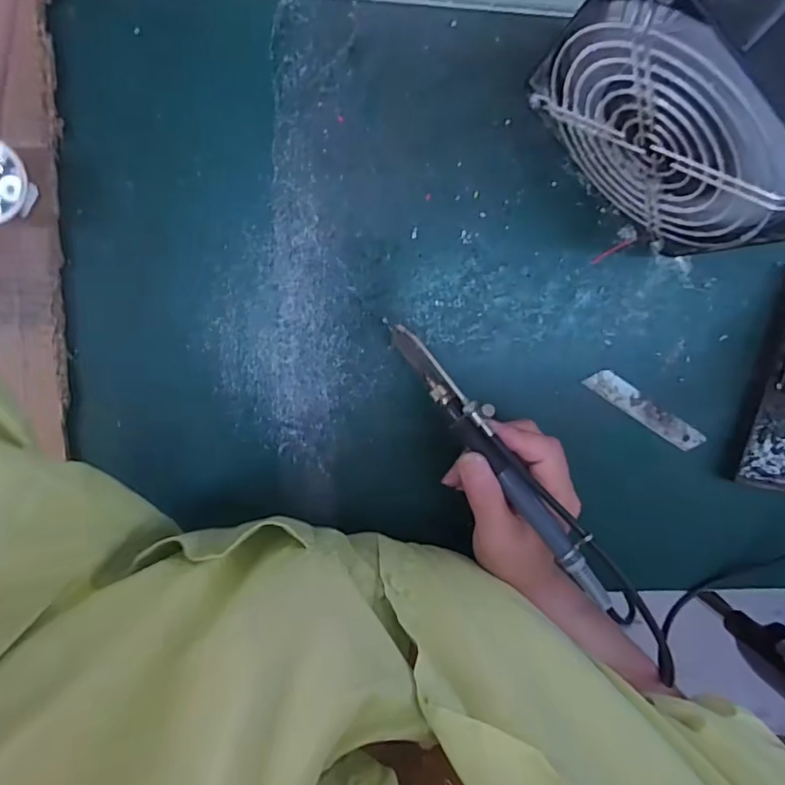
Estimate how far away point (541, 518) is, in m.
0.304
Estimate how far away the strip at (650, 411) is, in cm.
38.6
